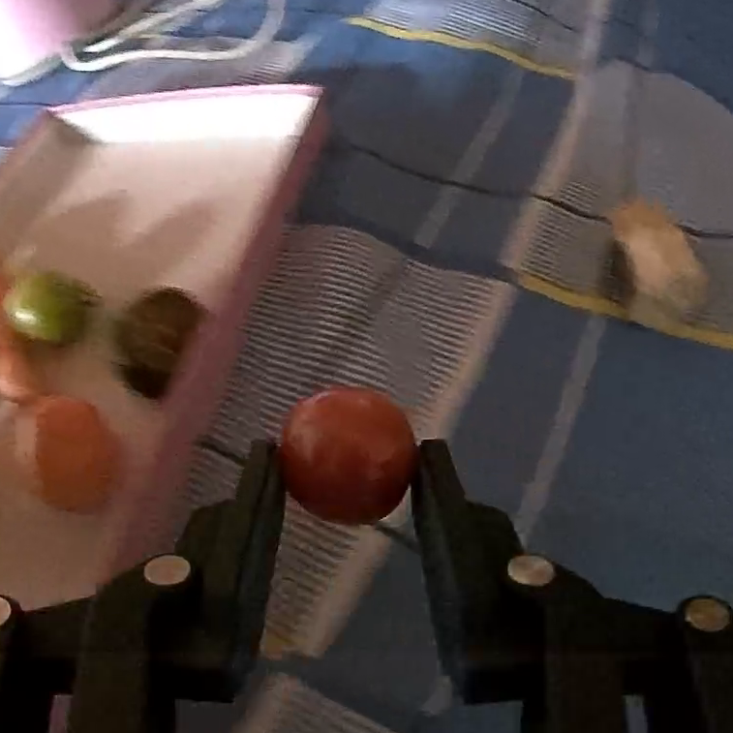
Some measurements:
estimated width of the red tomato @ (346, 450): 1.1 inches
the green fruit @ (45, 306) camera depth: 8.7 inches
